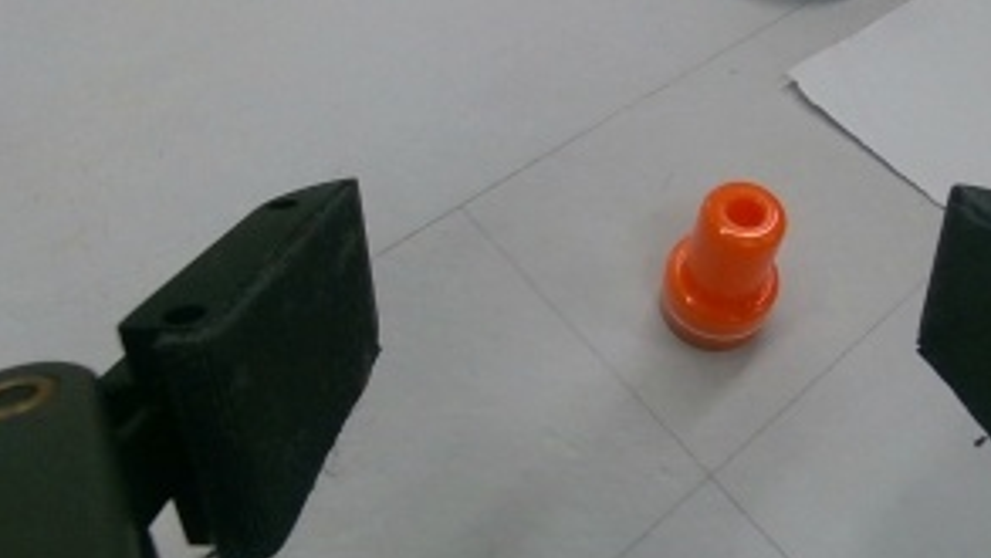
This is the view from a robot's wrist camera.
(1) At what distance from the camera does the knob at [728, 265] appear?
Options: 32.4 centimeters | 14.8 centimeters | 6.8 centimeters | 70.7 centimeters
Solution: 14.8 centimeters
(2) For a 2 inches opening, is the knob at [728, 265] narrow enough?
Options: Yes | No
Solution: Yes
